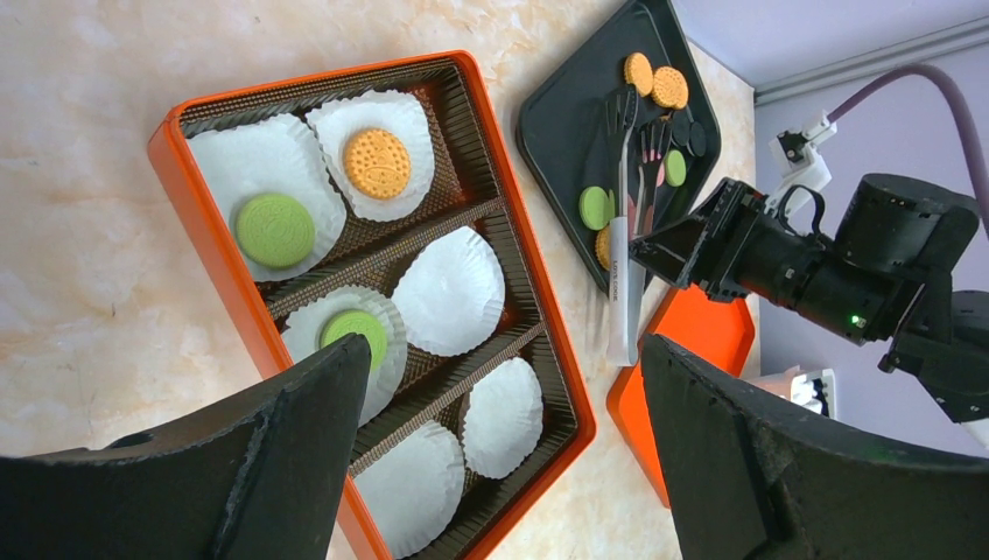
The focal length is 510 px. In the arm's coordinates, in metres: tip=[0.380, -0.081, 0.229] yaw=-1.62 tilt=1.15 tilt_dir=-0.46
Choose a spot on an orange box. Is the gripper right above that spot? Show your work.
Orange box: at (169, 154)
Spot straight below the gripper: (269, 343)
Offset right in the picture ≈ -0.066 m
Offset up in the picture ≈ 0.087 m
Picture right, in the arm's axes = (cos(yaw), sin(yaw)) = (cos(-1.62), sin(-1.62)) = (-0.049, -0.999)
Picture up, in the arm's axes = (-sin(yaw), cos(yaw)) = (0.999, -0.049)
Move = offset right × picture right + offset up × picture up = -0.066 × (-0.049, -0.999) + 0.087 × (0.999, -0.049) = (0.090, 0.062) m
New position = tip + move = (0.380, -0.081) + (0.090, 0.062) = (0.470, -0.019) m
Length of the move = √(0.090² + 0.062²) = 0.109 m
Lined up (within 0.02 m)? 0.109 ≥ 0.02, so no
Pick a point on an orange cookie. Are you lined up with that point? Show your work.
Orange cookie: at (376, 154)
Spot straight below the gripper: (269, 343)
Offset right in the picture ≈ 0.055 m
Offset up in the picture ≈ 0.127 m
Picture right, in the arm's axes = (cos(yaw), sin(yaw)) = (cos(-1.62), sin(-1.62)) = (-0.049, -0.999)
Picture up, in the arm's axes = (-sin(yaw), cos(yaw)) = (0.999, -0.049)
Move = offset right × picture right + offset up × picture up = 0.055 × (-0.049, -0.999) + 0.127 × (0.999, -0.049) = (0.124, -0.061) m
New position = tip + move = (0.380, -0.081) + (0.124, -0.061) = (0.504, -0.142) m
Length of the move = √(0.124² + (-0.061)²) = 0.138 m
Lined up (within 0.02 m)? 0.138 ≥ 0.02, so no
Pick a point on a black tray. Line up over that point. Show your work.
Black tray: at (558, 131)
Spot straight below the gripper: (269, 343)
Offset right in the picture ≈ 0.252 m
Offset up in the picture ≈ 0.207 m
Picture right, in the arm's axes = (cos(yaw), sin(yaw)) = (cos(-1.62), sin(-1.62)) = (-0.049, -0.999)
Picture up, in the arm's axes = (-sin(yaw), cos(yaw)) = (0.999, -0.049)
Move = offset right × picture right + offset up × picture up = 0.252 × (-0.049, -0.999) + 0.207 × (0.999, -0.049) = (0.194, -0.262) m
New position = tip + move = (0.380, -0.081) + (0.194, -0.262) = (0.574, -0.343) m
Length of the move = √(0.194² + (-0.262)²) = 0.326 m
Lined up already (within 0.02 m)? 0.326 ≥ 0.02, so no
